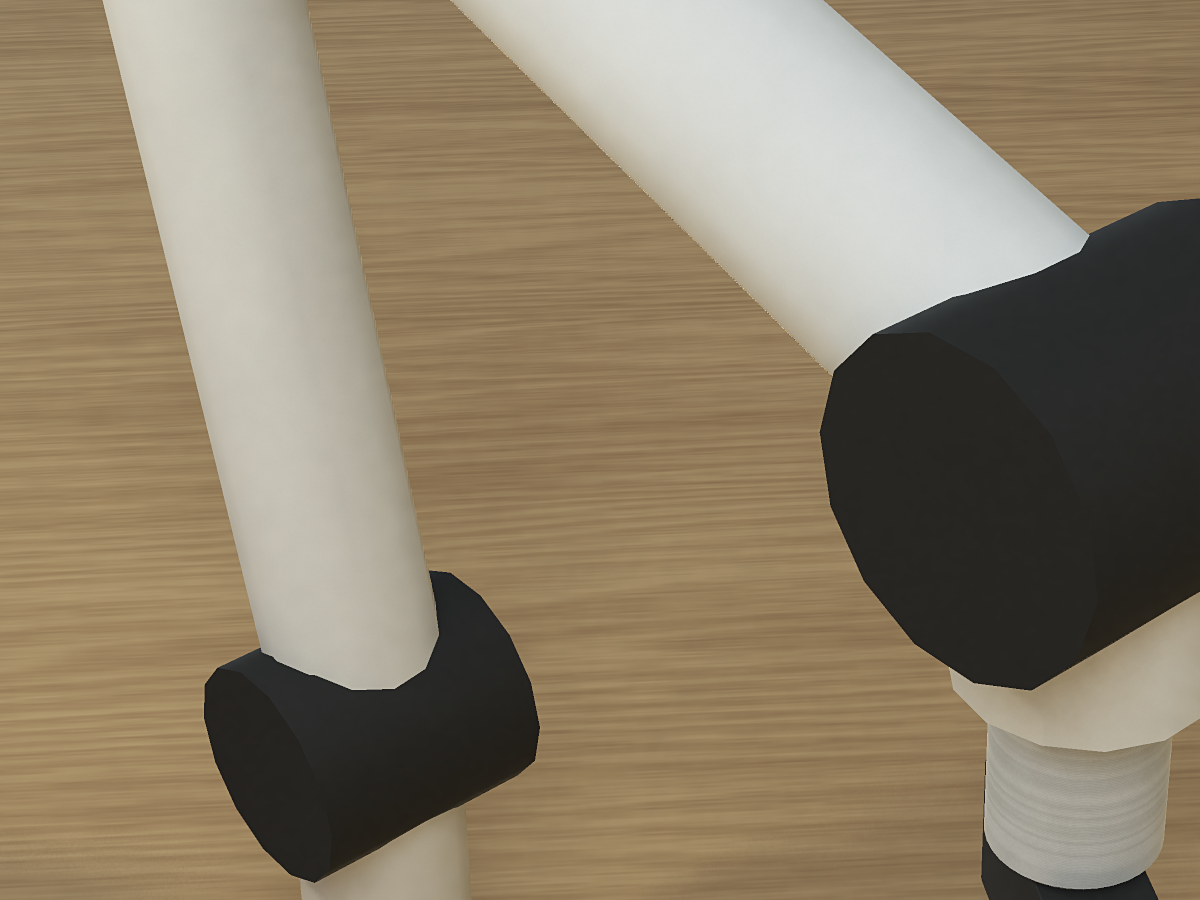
Can you tell how far the surface at (x=1020, y=434) is from the camera? approximately 0.601 metres
From where this photo was taken, how far away is the surface at (x=632, y=74)? approximately 0.702 metres
Along the viewing direction, how far away is the surface at (x=438, y=689)? approximately 1.036 metres
Can you estimate how far the surface at (x=632, y=74) is from the surface at (x=309, y=362)? approximately 0.302 metres
Find the distance between the surface at (x=197, y=408) and the camera. approximately 1.595 metres
The surface at (x=309, y=362) — depth? approximately 0.974 metres
